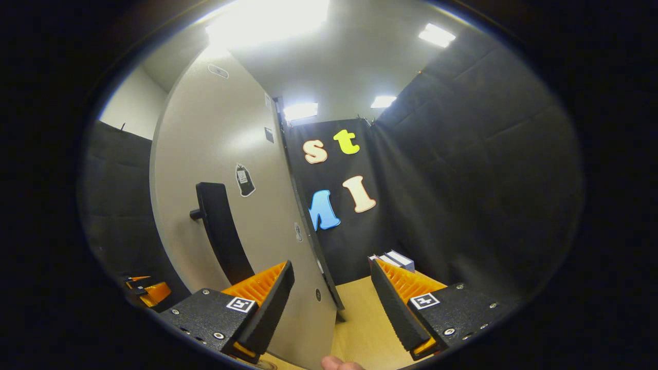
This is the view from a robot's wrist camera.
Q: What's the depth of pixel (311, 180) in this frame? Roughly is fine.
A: 109 cm, roughly.
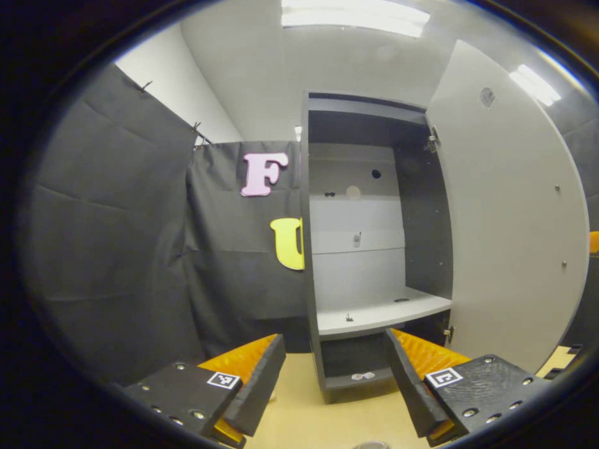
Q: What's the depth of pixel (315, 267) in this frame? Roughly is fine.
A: 69 cm, roughly.
